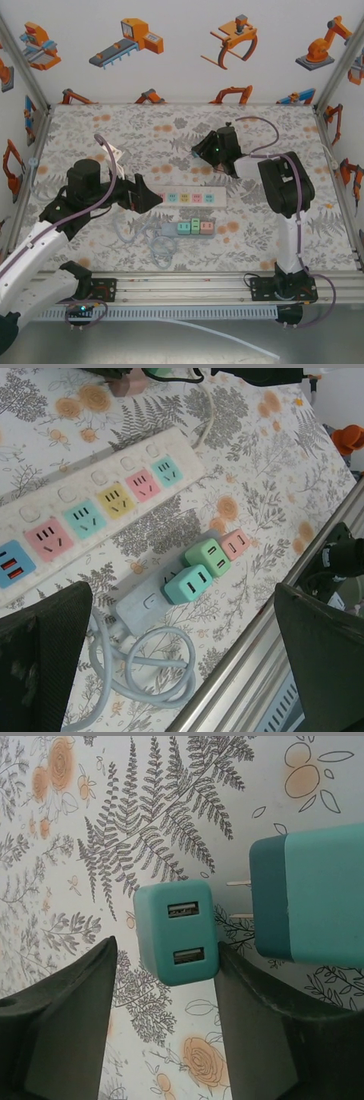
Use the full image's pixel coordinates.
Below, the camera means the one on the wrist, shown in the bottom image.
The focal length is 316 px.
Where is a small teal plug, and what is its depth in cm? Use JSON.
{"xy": [176, 933], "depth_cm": 12.2}
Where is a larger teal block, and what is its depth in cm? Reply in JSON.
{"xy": [346, 896], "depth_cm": 8.5}
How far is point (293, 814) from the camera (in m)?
0.12
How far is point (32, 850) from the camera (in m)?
0.30
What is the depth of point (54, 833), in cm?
26.2
